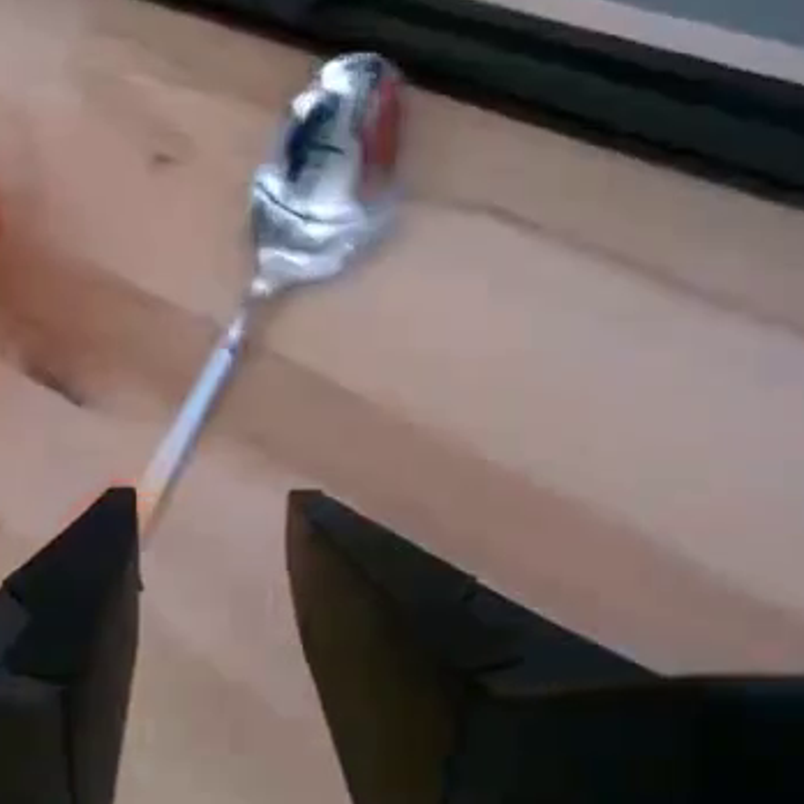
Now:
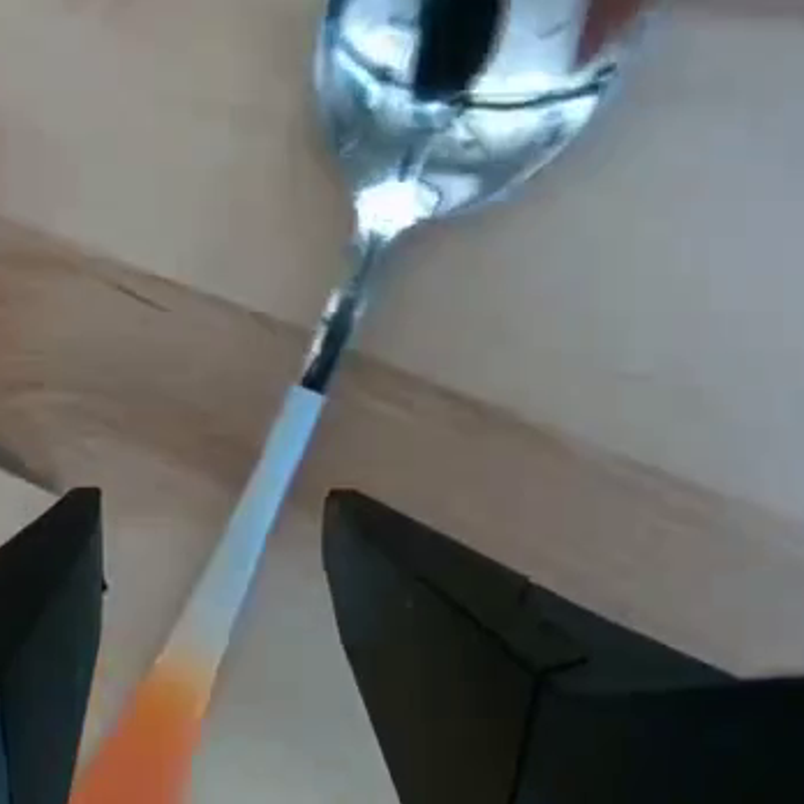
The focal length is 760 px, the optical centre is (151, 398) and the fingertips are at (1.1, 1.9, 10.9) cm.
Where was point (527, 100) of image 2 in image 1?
[336, 219]
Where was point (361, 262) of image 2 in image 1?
[258, 293]
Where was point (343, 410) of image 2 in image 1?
[241, 367]
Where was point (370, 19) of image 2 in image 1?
[269, 174]
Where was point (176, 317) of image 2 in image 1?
[163, 317]
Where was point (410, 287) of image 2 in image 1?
[282, 311]
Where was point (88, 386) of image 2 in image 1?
[111, 350]
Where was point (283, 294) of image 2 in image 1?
[218, 307]
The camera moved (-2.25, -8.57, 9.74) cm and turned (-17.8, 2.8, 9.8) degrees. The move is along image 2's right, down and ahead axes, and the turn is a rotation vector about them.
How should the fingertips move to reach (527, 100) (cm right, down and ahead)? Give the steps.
Same point in image 1: (336, 219)
Lens distortion: small
Without the rotation = (336, 219) rotated by (17.8, -2.8, -9.8) degrees = (261, -87)
Parallax in x = 261 − 527 = -266 px
Pixels from centre = 261 − 151 = 110 px
Depth = (focal length × move right − pixels from centre × move ahead) ÷ parallax = (760 × (-2.25) − 110 × 9.74) ÷ (-266) = (-1710 − 1071.4) ÷ (-266) = -2781.4 ÷ (-266) = 10.5 cm
Right of the camera = (x − centre x) × depth ÷ focal length = (527 − 151) × 10.5 ÷ 760 = 5.2 cm
Down from the camera = (y − centre y) × depth ÷ focal length = (100 − 398) × 10.5 ÷ 760 = -4.1 cm
Offset = (right, down, depth) − fingertips = (5.2, -4.1, 10.5) − (1.1, 1.9, 10.9) = (4.1, -6.0, -0.4) cm
Between the fingers? no
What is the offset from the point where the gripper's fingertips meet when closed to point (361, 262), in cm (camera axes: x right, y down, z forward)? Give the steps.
Same point in image 1: (258, 293)
Lens distortion: small
Without the rotation = (258, 293) rotated by (17.8, -2.8, -9.8) degrees = (186, 19)
Parallax in y = 19 − 262 = -243 px
Pixels from centre = 19 − 398 = -379 px
Depth = (focal length × move down − pixels from centre × move ahead) ÷ parallax = (760 × (-8.57) − (-379) × 9.74) ÷ (-243) = (-6513.2 − (-3691.46)) ÷ (-243) = -2821.74 ÷ (-243) = 11.6 cm
Right of the camera = (x − centre x) × depth ÷ focal length = (361 − 151) × 11.6 ÷ 760 = 3.2 cm
Down from the camera = (y − centre y) × depth ÷ focal length = (262 − 398) × 11.6 ÷ 760 = -2.1 cm
Offset = (right, down, depth) − fingertips = (3.2, -2.1, 11.6) − (1.1, 1.9, 10.9) = (2.1, -4.0, 0.7) cm
Between the fingers? no
